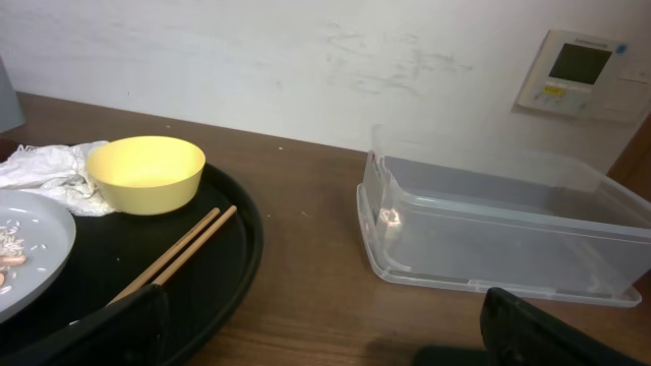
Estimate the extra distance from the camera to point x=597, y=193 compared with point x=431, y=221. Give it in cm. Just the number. 12.5
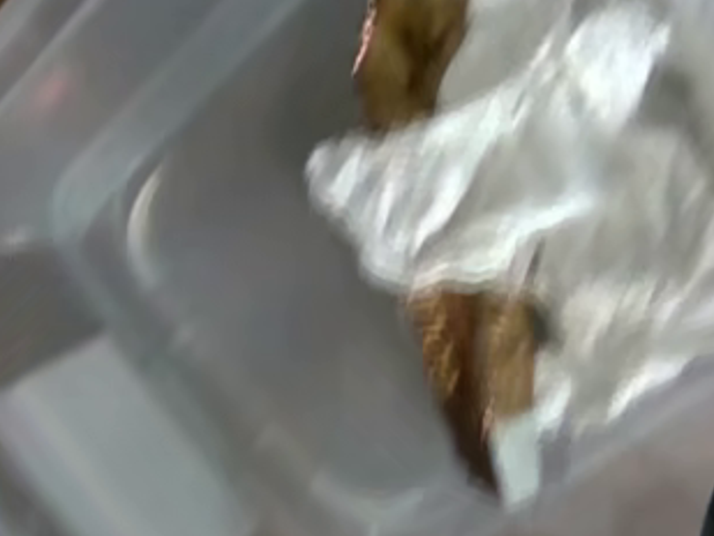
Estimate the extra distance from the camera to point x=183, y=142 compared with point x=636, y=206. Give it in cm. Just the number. 5.3
